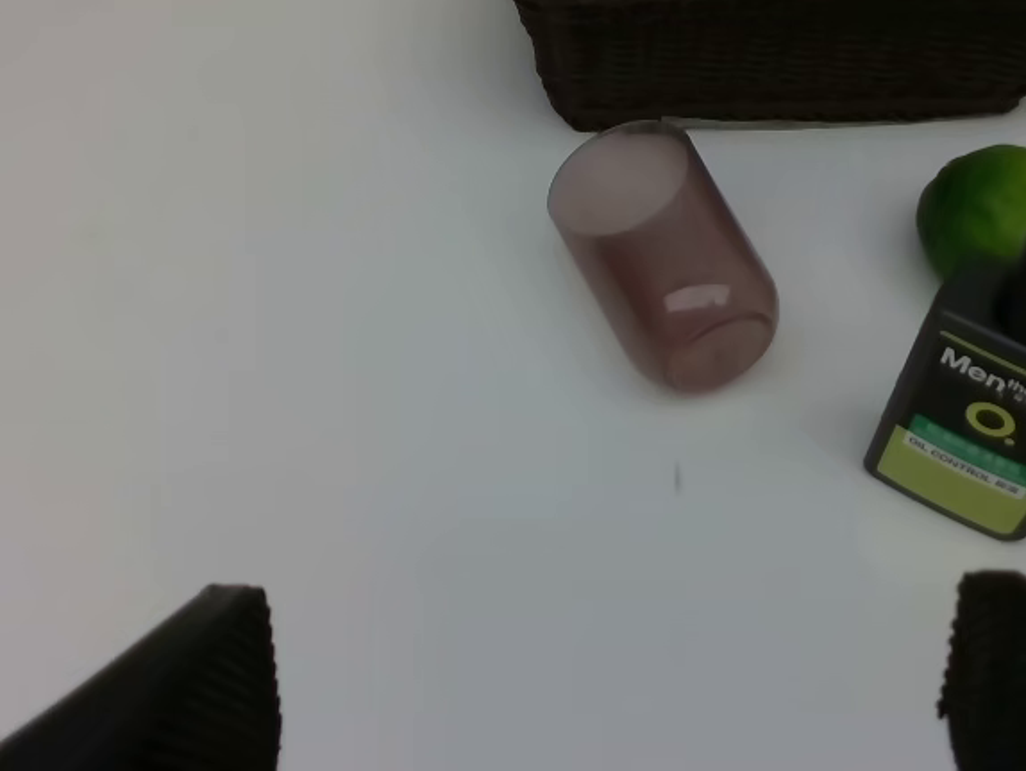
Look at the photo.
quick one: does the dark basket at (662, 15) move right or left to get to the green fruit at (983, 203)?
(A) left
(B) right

(B)

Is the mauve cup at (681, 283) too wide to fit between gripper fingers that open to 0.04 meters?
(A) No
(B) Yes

(B)

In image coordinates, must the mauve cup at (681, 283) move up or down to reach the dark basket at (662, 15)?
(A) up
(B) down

(A)

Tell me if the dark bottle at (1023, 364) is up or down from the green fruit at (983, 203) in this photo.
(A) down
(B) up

(A)

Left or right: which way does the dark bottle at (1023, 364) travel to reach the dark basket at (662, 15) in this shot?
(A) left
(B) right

(A)

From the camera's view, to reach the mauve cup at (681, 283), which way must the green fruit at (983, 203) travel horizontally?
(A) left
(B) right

(A)

